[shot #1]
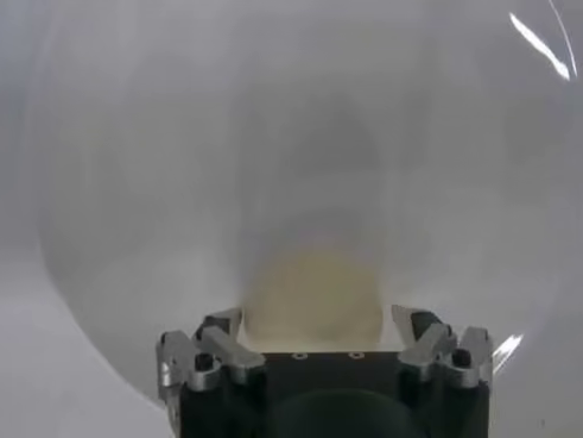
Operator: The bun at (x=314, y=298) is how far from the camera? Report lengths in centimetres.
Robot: 24.1
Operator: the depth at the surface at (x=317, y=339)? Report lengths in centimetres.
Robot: 25.6
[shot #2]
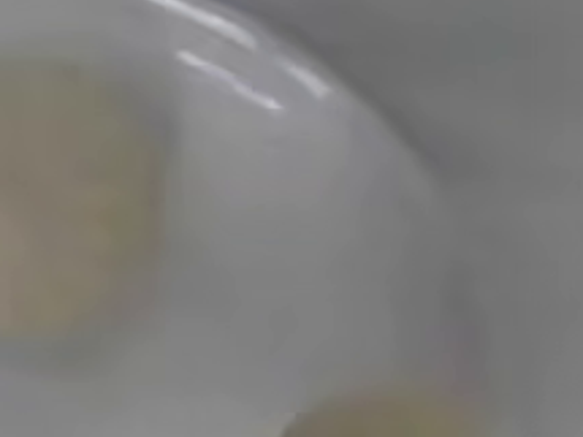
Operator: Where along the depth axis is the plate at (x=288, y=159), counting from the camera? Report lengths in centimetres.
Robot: 29.8
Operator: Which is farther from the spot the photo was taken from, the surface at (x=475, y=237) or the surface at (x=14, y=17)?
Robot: surface at (x=475, y=237)
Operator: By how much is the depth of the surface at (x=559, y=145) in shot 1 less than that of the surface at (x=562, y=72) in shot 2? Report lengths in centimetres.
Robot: 8.8
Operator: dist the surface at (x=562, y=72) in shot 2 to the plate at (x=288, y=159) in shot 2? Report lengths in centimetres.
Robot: 11.4
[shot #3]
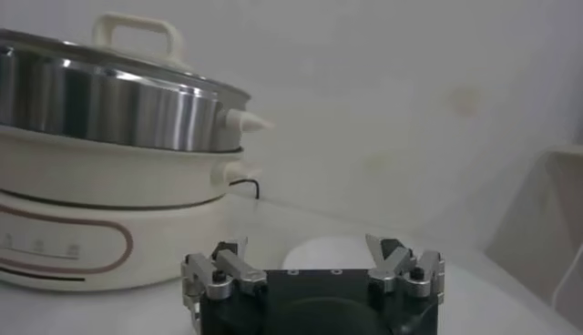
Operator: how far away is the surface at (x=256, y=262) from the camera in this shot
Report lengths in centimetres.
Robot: 41.9
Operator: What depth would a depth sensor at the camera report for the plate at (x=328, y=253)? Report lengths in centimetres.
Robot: 46.9
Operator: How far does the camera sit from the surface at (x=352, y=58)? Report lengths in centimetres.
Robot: 68.9
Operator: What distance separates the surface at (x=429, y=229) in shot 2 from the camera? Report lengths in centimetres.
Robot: 30.5
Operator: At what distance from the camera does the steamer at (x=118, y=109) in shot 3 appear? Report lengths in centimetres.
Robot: 25.9
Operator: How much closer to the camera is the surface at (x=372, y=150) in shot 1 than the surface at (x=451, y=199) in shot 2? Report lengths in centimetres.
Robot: 8.7
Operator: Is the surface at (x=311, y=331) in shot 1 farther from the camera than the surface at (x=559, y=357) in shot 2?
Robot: No
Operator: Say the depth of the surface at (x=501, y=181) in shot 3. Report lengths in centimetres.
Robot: 67.0
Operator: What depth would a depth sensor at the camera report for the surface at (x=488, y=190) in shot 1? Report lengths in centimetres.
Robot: 24.6
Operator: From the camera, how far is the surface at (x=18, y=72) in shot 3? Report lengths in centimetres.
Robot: 23.3
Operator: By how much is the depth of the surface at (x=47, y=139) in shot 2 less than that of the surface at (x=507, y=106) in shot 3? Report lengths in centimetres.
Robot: 36.5
